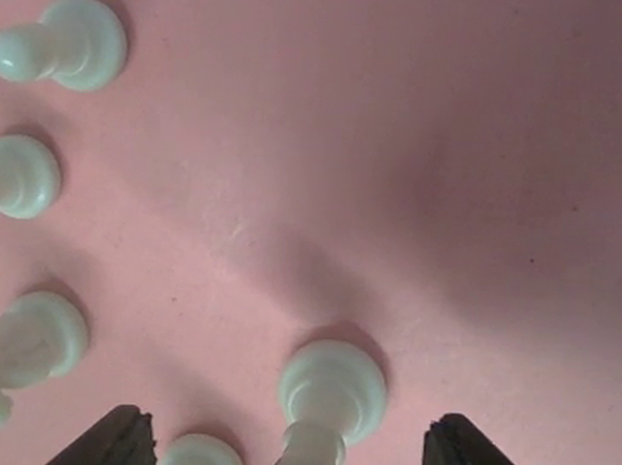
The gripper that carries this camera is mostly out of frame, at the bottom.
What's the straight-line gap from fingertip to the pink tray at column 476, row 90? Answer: 0.059 meters
